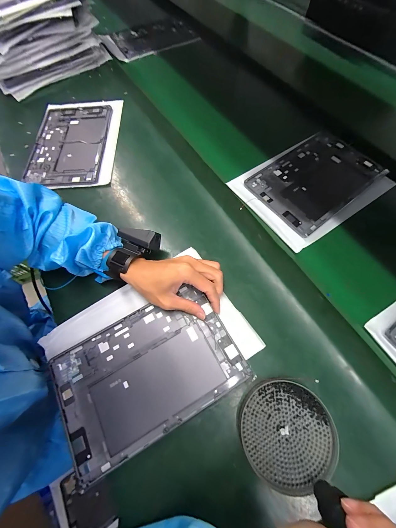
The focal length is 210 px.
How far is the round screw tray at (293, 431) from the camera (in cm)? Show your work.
Edge pixels: (289, 379), (290, 496)
Actual size: about 14.6 cm
Apparent size = sqrt((290 - 289)^2 + (496 - 379)^2) = 117 px
Distance from the camera = focal length * actual size / apparent size = 210 * 14.6 / 117 = 26.2 cm
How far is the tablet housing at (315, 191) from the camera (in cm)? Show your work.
Edge pixels: (273, 212), (355, 149)
Actual size: about 21.2 cm
Apparent size = sqrt((355 - 273)^2 + (212 - 149)^2) = 103 px
Distance from the camera = focal length * actual size / apparent size = 210 * 21.2 / 103 = 43.2 cm
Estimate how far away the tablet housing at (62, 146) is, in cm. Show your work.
Edge pixels: (23, 180), (110, 106)
Actual size: about 27.1 cm
Apparent size = sqrt((110 - 23)^2 + (180 - 106)^2) = 114 px
Distance from the camera = focal length * actual size / apparent size = 210 * 27.1 / 114 = 49.9 cm
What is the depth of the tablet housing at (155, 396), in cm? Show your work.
Edge pixels: (65, 427), (224, 326)
Actual size: about 27.3 cm
Apparent size = sqrt((224 - 65)^2 + (427 - 326)^2) = 188 px
Distance from the camera = focal length * actual size / apparent size = 210 * 27.3 / 188 = 30.5 cm
